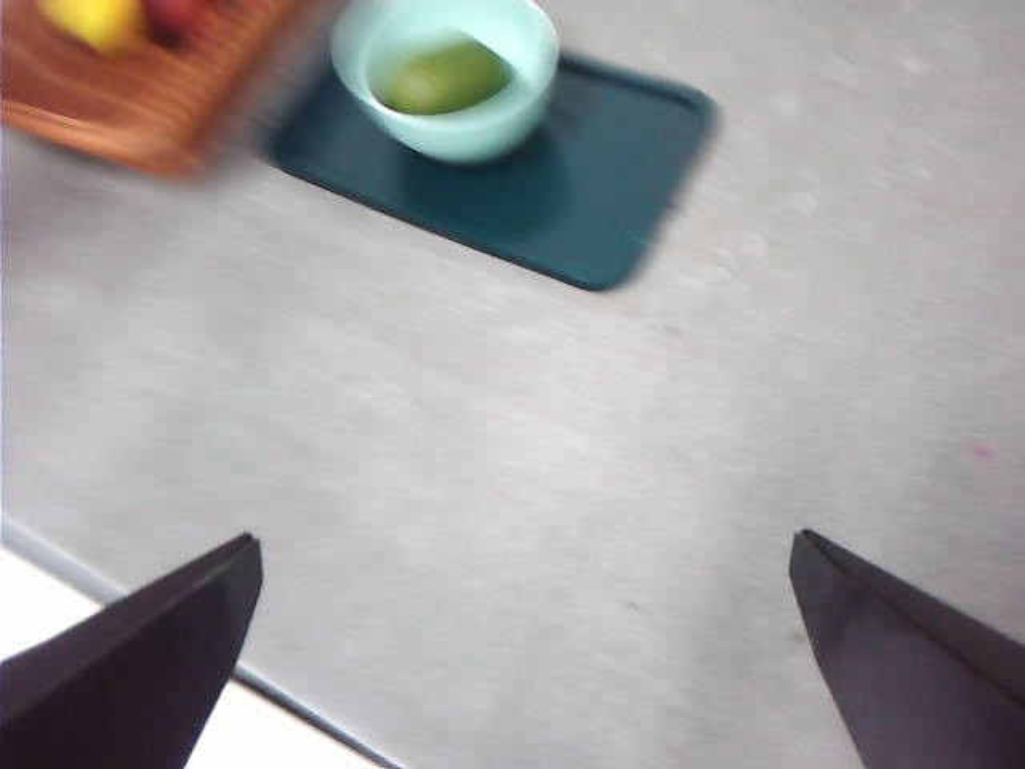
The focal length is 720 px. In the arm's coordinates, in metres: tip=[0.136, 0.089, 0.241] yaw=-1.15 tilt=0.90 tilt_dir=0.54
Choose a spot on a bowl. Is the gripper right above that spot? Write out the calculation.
Bowl: pixel (378, 32)
Going straight down, the gripper lands at: (601, 706)
Error right in the picture ~ -0.114 m
Error up in the picture ~ 0.371 m
Picture right, in the arm's axes = (cos(yaw), sin(yaw)) = (cos(-1.15), sin(-1.15)) = (0.408, -0.913)
Picture up, in the arm's axes = (-sin(yaw), cos(yaw)) = (0.913, 0.408)
Move = error right * picture right + error up * picture up = -0.114 * (0.408, -0.913) + 0.371 * (0.913, 0.408) = (0.292, 0.255) m
New position = tip + move = (0.136, 0.089) + (0.292, 0.255) = (0.428, 0.344) m
Distance to move = sqrt(0.292**2 + 0.255**2) = 0.388 m
Lined up (within 0.02 m)? 0.388 >= 0.02, so no
